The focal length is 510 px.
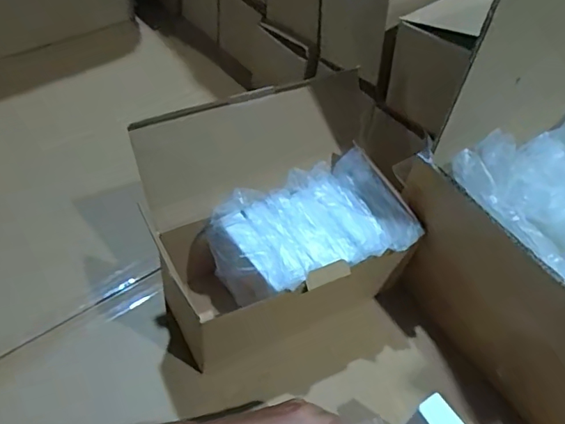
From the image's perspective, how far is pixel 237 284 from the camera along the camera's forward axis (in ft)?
1.579

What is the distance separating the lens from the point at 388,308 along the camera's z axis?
19.78 inches

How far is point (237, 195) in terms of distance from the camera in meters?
0.423

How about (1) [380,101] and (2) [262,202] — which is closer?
(2) [262,202]

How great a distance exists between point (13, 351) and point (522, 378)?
0.448 meters

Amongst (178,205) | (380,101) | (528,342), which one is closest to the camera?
(178,205)

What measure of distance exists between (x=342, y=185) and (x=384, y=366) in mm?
169

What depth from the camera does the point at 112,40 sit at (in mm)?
709

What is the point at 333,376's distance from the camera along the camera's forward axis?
0.452 metres

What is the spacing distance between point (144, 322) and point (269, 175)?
0.617 feet

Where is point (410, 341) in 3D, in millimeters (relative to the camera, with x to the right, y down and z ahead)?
(120, 122, 485)

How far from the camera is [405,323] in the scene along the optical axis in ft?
1.637

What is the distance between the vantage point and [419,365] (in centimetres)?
47.1

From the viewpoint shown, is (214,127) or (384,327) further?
(384,327)

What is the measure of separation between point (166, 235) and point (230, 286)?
79 mm

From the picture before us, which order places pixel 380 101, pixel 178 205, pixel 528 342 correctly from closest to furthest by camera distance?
pixel 178 205
pixel 528 342
pixel 380 101

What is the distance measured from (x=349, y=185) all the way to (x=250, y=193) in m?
0.095

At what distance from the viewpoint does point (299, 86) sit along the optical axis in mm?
438

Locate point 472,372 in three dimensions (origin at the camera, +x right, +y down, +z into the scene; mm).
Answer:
(176, 150, 482)

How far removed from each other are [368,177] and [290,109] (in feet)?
0.313

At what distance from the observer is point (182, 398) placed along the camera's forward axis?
43.2cm

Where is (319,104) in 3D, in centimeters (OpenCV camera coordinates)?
(3.3, -9.9, 46.6)
